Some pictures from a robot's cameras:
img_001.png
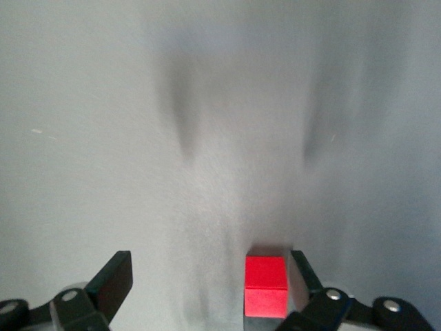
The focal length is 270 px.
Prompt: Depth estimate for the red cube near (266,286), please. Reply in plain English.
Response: Roughly 8.2 inches.

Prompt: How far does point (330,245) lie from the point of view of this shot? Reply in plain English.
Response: The camera is 9.1 inches from point (330,245).

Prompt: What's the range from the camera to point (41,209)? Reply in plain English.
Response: 9.4 inches.

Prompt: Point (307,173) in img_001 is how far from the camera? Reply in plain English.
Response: It's roughly 8.1 inches from the lens.

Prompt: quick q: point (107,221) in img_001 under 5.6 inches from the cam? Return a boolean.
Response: false

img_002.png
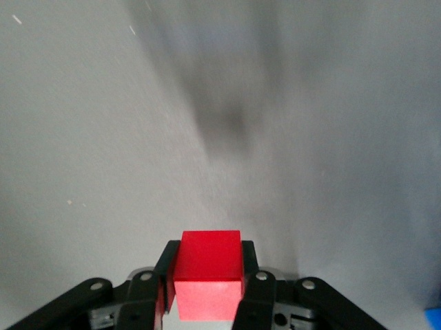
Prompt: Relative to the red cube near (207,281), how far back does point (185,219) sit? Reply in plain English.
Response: Roughly 4.9 inches farther from the camera.

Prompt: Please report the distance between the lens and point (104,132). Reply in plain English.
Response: Looks like 8.1 inches.

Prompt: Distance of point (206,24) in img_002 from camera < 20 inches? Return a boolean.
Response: true

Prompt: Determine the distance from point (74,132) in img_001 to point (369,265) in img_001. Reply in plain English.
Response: Roughly 10.8 inches in a straight line.

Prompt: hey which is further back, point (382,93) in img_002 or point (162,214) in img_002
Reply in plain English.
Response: I think point (162,214) in img_002.

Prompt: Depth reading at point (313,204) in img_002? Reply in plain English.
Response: I'd estimate 9.7 inches.

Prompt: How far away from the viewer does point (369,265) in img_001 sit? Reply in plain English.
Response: Estimated at 9.2 inches.

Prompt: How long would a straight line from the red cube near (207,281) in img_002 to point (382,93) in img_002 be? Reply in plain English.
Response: Roughly 6.9 inches.

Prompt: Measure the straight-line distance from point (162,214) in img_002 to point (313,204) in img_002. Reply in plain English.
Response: It comes to 5.6 inches.

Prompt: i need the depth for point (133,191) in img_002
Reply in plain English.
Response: Roughly 9.2 inches.

